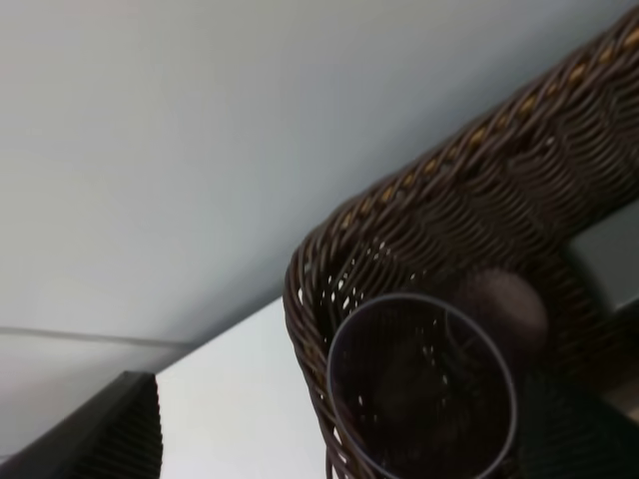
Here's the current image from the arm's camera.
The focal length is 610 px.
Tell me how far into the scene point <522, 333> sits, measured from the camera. Around 28.6 centimeters.
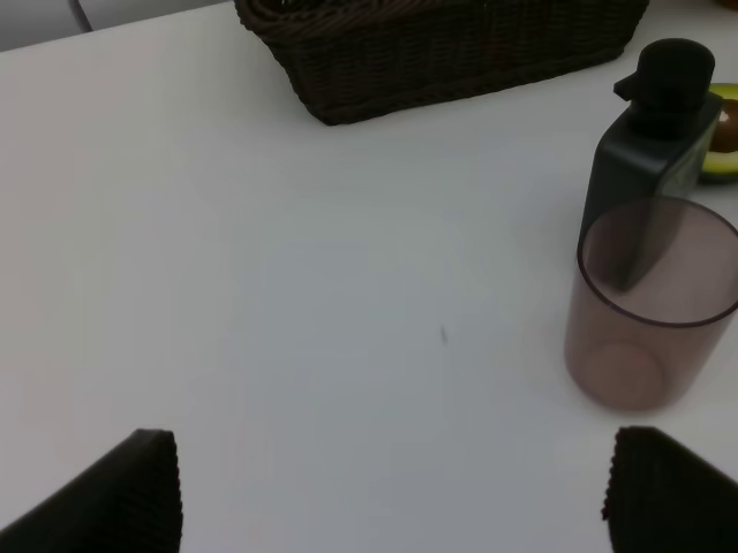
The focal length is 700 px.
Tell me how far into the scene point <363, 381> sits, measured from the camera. Around 38.3 centimeters.
